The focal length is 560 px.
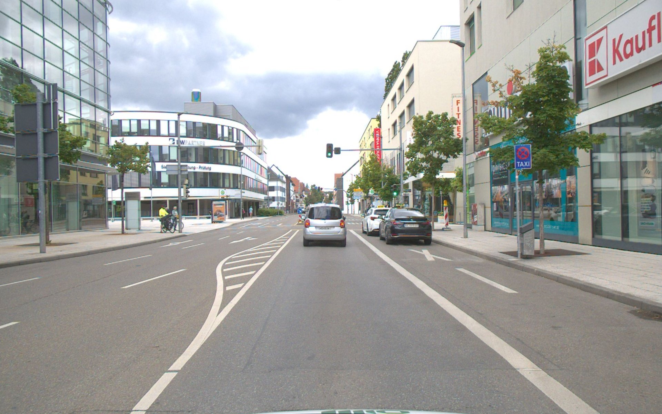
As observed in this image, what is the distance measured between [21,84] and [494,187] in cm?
2232

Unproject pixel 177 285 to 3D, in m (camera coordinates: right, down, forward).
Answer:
(-3.03, 1.48, 10.61)

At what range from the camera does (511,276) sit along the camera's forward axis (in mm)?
12052

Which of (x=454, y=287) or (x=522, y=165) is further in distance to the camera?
(x=522, y=165)

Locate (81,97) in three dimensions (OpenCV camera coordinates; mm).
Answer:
(-16856, -6664, 36820)

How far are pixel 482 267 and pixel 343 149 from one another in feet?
98.3

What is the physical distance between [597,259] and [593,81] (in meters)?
5.75

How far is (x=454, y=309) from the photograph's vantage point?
26.6 feet

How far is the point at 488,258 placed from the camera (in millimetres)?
16324

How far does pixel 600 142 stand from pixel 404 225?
825 centimetres

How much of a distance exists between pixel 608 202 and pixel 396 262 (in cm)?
738

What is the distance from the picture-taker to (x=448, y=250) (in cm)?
1942

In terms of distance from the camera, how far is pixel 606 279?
10.6 metres

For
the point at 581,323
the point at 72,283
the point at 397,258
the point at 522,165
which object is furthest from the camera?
the point at 397,258

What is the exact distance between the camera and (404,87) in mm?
57672

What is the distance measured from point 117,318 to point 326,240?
13.8m

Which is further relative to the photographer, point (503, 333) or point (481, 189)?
point (481, 189)

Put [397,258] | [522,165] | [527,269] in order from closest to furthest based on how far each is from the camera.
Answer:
[527,269], [522,165], [397,258]

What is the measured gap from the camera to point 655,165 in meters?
16.4

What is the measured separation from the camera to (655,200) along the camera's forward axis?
1655 centimetres

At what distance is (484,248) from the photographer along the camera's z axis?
1819cm

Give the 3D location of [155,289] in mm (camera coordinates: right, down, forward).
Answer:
(-3288, 1487, 10117)
